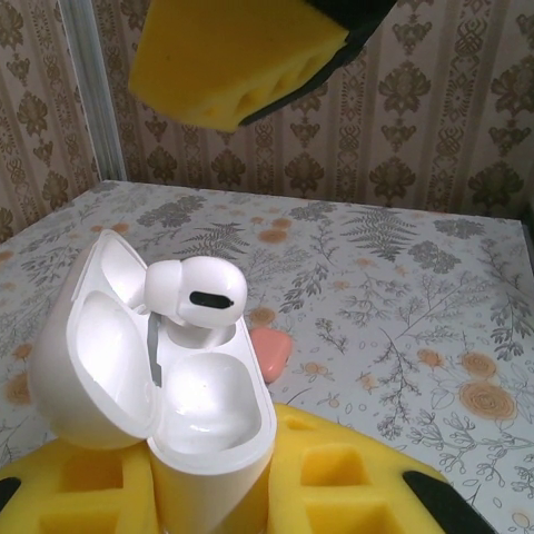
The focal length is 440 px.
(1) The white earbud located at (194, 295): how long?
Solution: 2.0 cm
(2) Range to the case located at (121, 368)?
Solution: 6.6 cm
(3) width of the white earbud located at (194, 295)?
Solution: 1.4 cm
